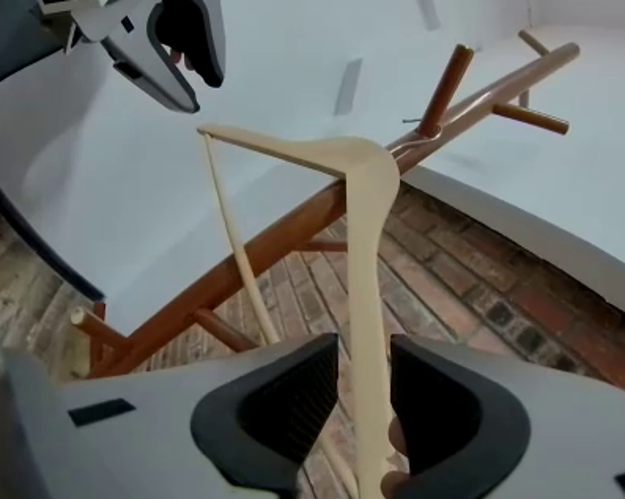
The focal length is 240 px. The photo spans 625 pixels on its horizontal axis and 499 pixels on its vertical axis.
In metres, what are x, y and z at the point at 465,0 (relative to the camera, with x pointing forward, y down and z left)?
(0.595, -1.171, -0.644)

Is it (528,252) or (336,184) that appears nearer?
(336,184)

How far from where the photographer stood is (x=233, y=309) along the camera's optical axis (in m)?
0.737

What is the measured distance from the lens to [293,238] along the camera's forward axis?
0.689ft

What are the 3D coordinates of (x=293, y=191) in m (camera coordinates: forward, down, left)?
(0.879, -0.214, 0.074)

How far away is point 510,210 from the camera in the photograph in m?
0.277

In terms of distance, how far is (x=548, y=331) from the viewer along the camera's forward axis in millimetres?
247

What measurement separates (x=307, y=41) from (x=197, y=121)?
492mm

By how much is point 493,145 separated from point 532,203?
18.9 centimetres

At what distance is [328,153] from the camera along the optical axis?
199 mm

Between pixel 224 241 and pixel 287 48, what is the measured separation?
75.4cm

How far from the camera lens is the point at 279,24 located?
2.138ft

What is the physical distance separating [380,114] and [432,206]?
0.470m

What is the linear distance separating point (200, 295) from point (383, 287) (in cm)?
37.3

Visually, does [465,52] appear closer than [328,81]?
Yes

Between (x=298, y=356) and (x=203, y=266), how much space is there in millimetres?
955

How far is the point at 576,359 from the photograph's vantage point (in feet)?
0.648

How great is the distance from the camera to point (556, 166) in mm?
240

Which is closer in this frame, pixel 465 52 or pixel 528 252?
pixel 465 52

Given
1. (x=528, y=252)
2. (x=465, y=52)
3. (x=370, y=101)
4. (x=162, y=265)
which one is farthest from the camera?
(x=162, y=265)

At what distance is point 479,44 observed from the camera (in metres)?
0.713

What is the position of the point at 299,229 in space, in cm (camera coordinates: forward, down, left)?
(20.8, -1.7, 1.1)

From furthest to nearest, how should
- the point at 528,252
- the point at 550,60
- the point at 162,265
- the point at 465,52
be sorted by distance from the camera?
the point at 162,265 > the point at 528,252 > the point at 550,60 > the point at 465,52
